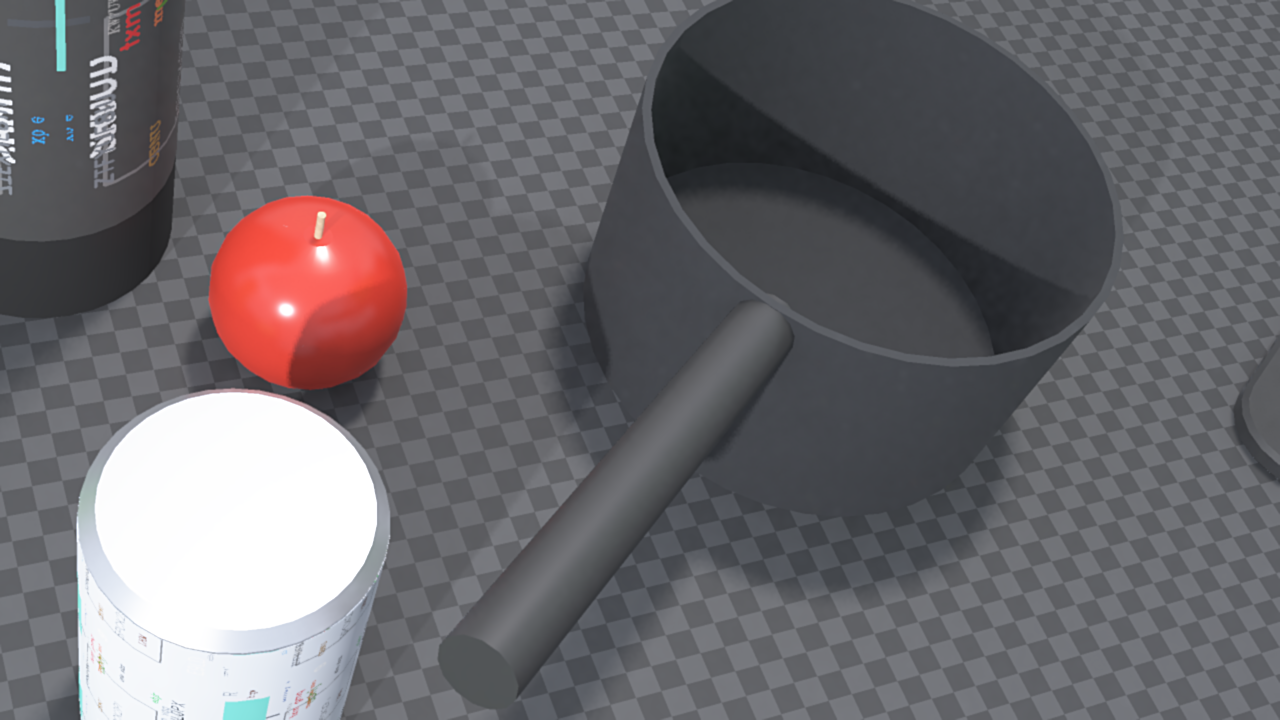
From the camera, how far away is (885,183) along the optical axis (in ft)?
2.198

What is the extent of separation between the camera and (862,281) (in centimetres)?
64.8

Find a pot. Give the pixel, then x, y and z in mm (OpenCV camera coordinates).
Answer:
(842, 220), at (81, -56, 665)

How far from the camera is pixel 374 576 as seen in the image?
0.405 m

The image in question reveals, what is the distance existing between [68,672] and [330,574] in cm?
12.9

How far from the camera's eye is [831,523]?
1.909 feet

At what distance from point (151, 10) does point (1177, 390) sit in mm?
416

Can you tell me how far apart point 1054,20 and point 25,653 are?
0.539 m

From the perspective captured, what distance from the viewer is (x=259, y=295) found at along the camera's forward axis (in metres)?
0.516

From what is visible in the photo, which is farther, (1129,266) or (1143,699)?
(1129,266)

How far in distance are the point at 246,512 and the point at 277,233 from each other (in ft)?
0.469

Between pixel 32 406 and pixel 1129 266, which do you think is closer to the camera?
pixel 32 406

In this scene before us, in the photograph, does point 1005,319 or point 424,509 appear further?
point 1005,319

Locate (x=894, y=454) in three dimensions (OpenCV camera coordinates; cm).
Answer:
(8.4, 3.1, 55.2)

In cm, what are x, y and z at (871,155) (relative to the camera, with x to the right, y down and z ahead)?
(9.2, -8.1, 66.4)

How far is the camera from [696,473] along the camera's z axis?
1.902ft

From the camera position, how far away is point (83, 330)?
55.0 centimetres

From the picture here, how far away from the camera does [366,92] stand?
64.5cm
